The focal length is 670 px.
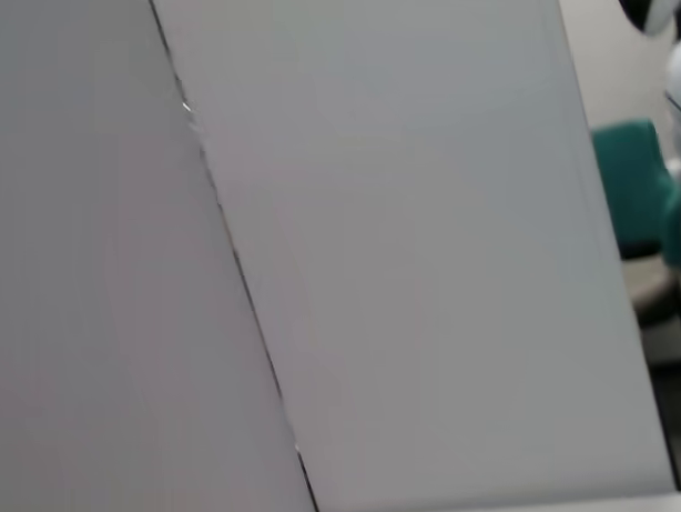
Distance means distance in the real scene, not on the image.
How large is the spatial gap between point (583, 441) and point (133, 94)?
1.890ft

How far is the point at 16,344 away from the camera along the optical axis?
0.47 metres

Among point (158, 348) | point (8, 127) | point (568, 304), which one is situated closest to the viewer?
point (8, 127)

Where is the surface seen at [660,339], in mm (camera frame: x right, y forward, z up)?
(916, 1960, -239)

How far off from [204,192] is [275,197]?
0.258ft

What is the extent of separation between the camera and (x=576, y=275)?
2.207 ft

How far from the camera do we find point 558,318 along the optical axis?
2.254 feet

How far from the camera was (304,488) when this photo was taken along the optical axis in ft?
2.66

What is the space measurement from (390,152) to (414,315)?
0.18m

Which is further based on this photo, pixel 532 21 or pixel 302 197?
pixel 302 197

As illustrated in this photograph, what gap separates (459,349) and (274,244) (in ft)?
0.77

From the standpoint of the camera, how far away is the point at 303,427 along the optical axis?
80.1cm

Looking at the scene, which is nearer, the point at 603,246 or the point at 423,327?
the point at 603,246

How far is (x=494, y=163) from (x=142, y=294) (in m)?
0.36

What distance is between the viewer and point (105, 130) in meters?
0.61

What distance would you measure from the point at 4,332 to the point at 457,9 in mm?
482

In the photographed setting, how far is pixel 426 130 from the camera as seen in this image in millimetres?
682

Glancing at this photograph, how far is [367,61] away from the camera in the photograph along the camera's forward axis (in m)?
0.68

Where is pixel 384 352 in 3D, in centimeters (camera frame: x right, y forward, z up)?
(4.9, 75.0, -10.8)

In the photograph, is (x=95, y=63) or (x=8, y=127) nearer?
(x=8, y=127)

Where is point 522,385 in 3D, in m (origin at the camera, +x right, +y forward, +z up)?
(0.192, 0.714, -0.137)

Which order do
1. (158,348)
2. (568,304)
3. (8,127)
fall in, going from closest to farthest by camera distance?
1. (8,127)
2. (158,348)
3. (568,304)

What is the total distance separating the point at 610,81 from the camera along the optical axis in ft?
7.42
